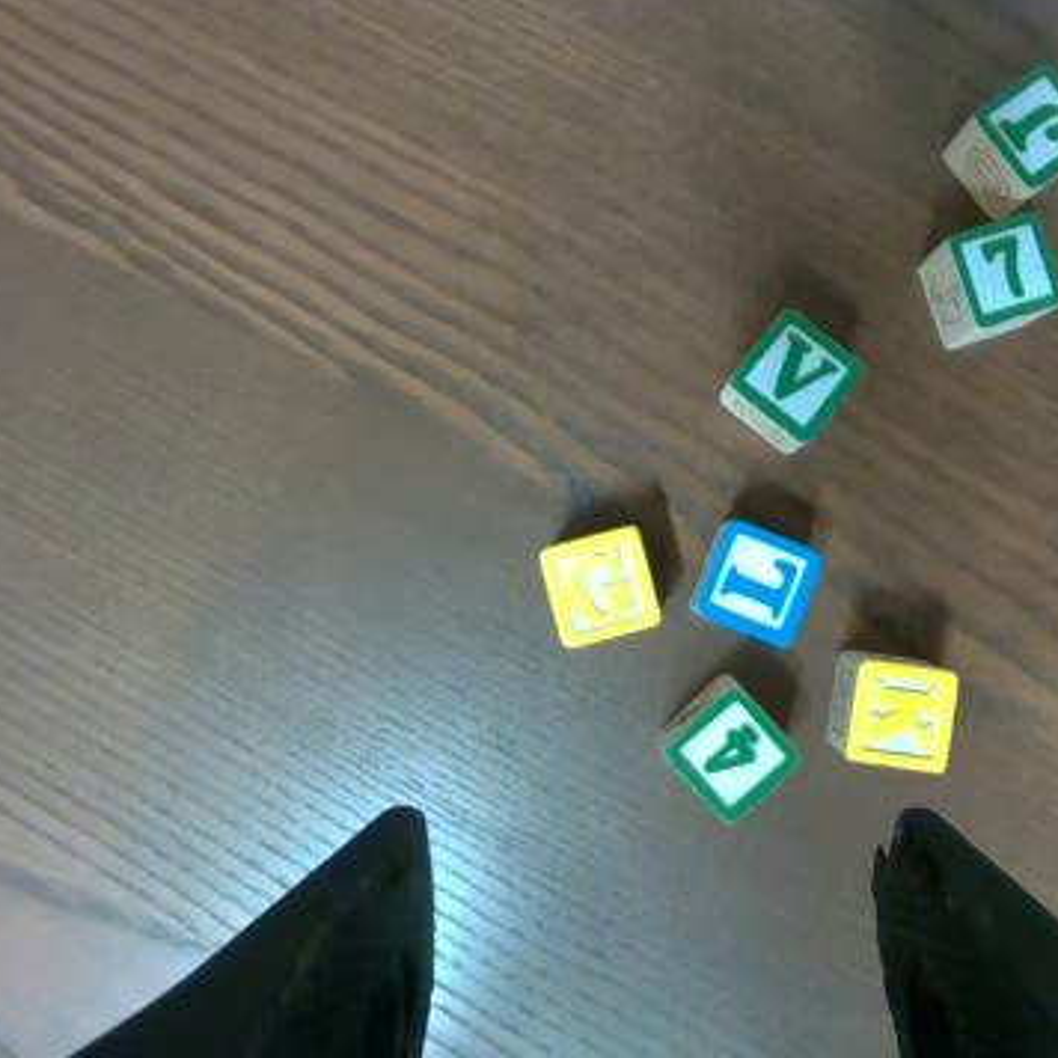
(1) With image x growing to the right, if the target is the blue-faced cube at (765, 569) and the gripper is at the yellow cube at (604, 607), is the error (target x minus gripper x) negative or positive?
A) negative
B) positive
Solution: B
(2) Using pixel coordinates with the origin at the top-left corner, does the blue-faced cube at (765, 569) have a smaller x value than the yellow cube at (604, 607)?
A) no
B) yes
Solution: A
